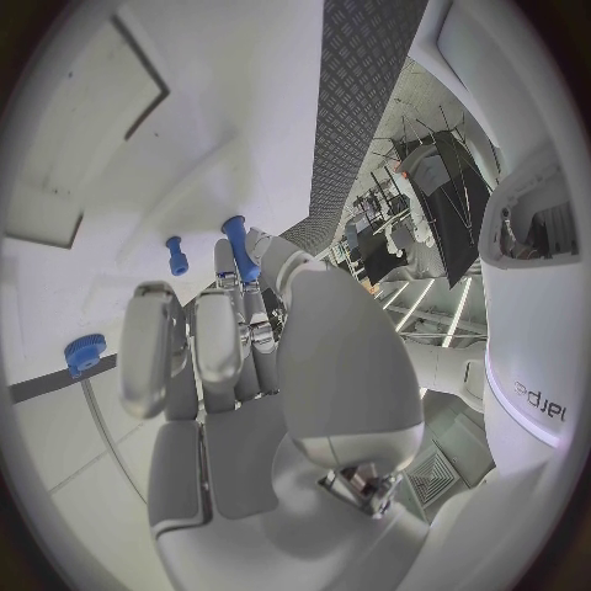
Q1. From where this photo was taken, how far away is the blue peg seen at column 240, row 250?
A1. Approximately 128 millimetres.

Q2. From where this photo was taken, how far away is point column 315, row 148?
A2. Approximately 116 millimetres.

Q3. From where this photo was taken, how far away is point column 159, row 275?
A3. Approximately 124 millimetres.

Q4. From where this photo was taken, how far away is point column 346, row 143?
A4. Approximately 127 millimetres.

